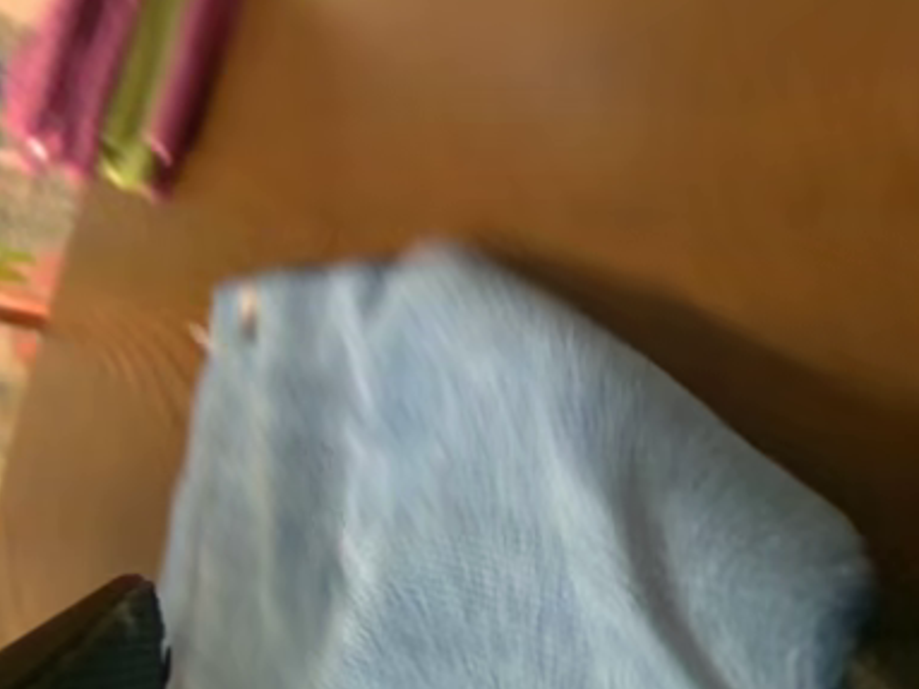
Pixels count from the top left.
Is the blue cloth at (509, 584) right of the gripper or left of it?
right
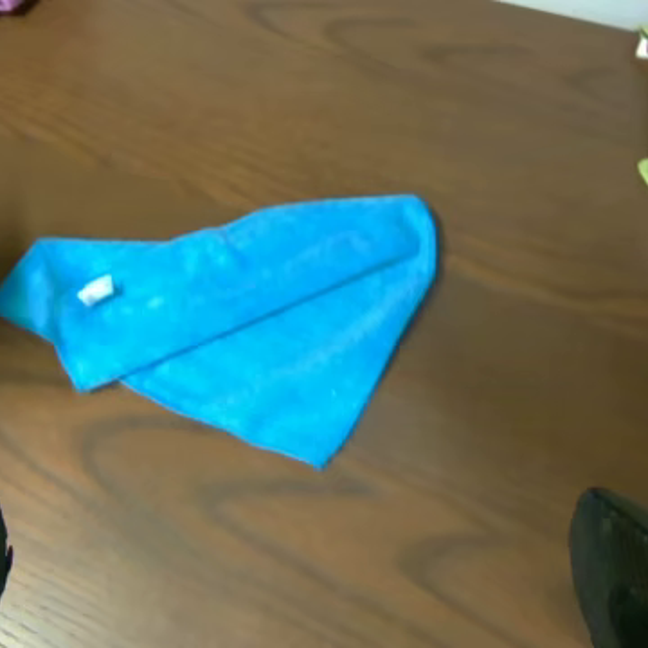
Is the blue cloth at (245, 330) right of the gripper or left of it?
left
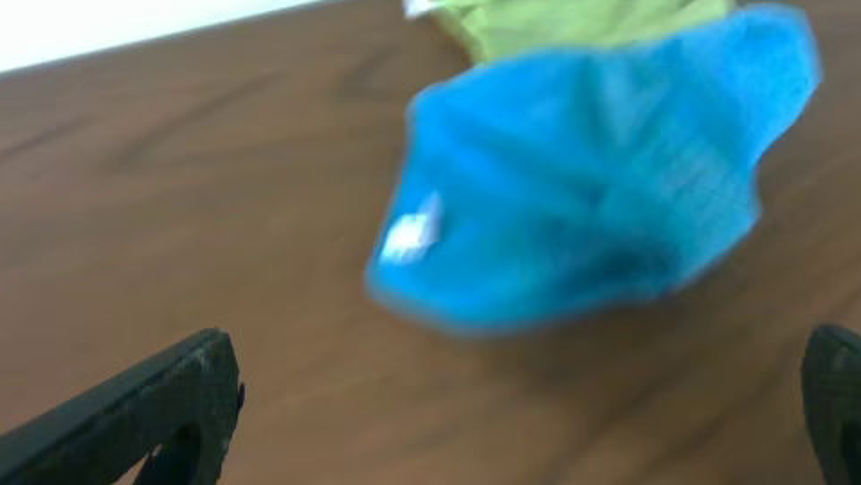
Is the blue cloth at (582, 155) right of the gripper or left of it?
right
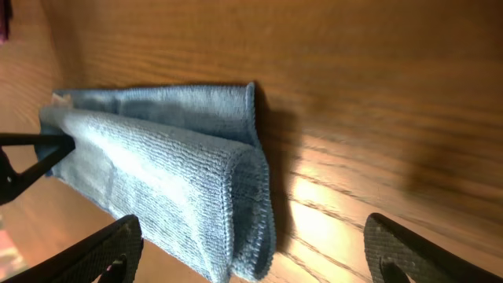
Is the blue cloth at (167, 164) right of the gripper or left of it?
left
